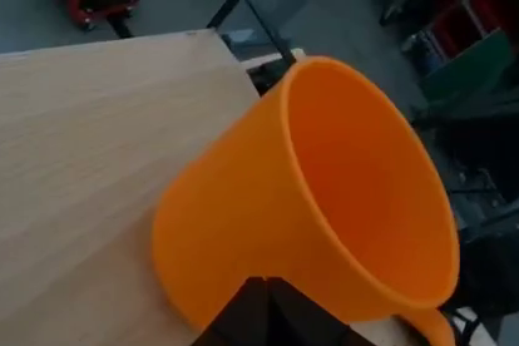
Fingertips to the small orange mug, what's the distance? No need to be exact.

23 millimeters.

